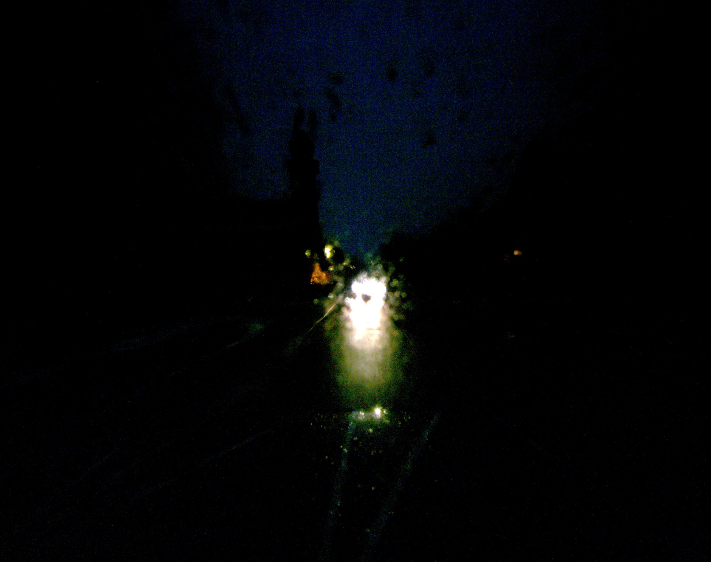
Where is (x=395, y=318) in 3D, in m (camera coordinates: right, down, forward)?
(1.70, 1.50, 10.85)

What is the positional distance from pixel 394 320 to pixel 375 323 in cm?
106

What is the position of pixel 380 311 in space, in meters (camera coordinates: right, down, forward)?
(1.26, 1.46, 13.37)

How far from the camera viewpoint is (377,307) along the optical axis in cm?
1512

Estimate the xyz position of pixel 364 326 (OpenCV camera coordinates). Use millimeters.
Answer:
(280, 1545, 9120)

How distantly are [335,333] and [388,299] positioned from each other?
503 inches

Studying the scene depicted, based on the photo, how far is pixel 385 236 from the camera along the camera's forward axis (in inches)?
2594

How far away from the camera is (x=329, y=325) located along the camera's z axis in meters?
9.53

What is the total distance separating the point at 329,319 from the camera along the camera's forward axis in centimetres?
1095

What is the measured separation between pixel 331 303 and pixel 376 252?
50747mm

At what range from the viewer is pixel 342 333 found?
810 centimetres

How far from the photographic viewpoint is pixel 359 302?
18.0 metres

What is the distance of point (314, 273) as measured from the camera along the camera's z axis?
37546 millimetres

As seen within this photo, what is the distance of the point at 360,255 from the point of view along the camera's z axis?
3464cm

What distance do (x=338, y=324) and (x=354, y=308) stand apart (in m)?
5.01

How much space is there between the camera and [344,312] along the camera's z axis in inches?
515
